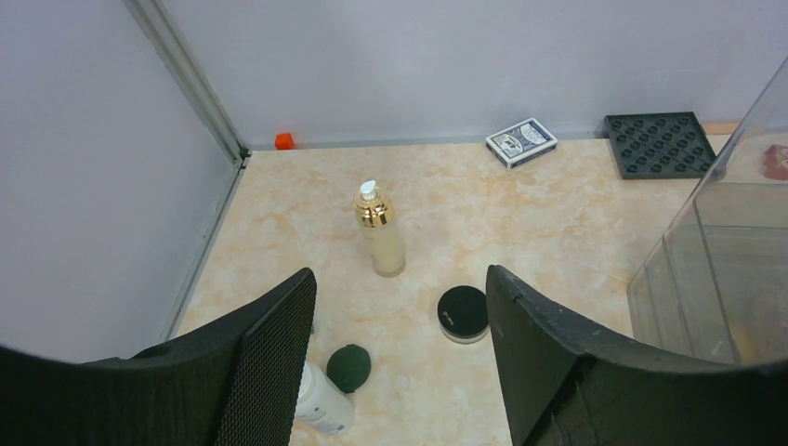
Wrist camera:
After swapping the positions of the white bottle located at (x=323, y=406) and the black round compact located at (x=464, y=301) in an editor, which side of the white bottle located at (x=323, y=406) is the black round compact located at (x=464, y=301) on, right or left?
Left.
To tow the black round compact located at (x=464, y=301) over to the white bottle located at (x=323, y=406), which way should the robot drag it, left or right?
Left.
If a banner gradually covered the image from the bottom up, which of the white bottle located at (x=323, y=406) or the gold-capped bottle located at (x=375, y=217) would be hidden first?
The white bottle.
